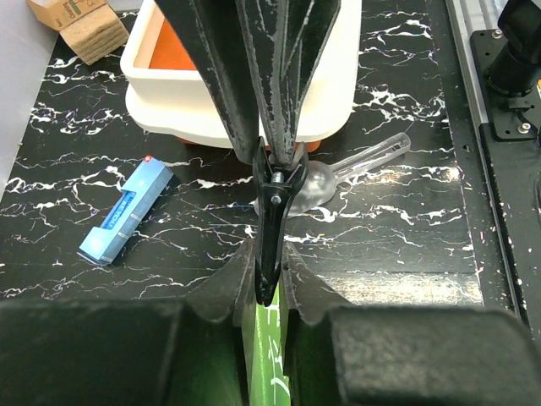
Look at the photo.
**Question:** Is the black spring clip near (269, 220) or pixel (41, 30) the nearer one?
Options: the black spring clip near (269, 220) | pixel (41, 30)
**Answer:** the black spring clip near (269, 220)

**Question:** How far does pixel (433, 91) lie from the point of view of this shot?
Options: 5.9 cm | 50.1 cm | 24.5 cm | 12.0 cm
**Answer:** 50.1 cm

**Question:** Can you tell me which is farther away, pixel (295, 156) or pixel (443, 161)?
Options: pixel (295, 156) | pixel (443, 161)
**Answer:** pixel (443, 161)

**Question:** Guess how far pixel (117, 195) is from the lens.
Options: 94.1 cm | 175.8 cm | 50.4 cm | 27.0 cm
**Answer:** 50.4 cm

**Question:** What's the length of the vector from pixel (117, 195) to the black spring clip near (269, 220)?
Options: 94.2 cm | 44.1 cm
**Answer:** 44.1 cm

